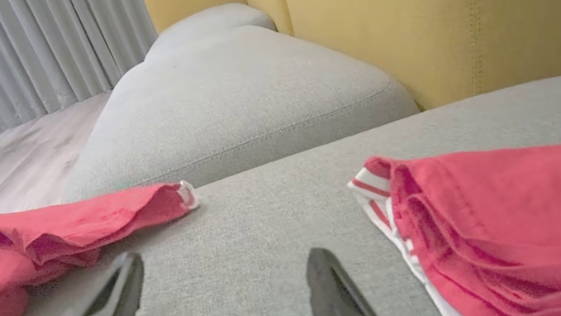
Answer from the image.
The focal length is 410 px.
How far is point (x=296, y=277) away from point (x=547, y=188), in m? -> 0.121 metres
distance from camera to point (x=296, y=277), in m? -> 0.221 metres
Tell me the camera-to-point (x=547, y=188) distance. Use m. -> 0.193 metres
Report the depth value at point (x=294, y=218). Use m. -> 0.278 metres
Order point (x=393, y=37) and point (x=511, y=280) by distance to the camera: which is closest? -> Point (x=511, y=280)
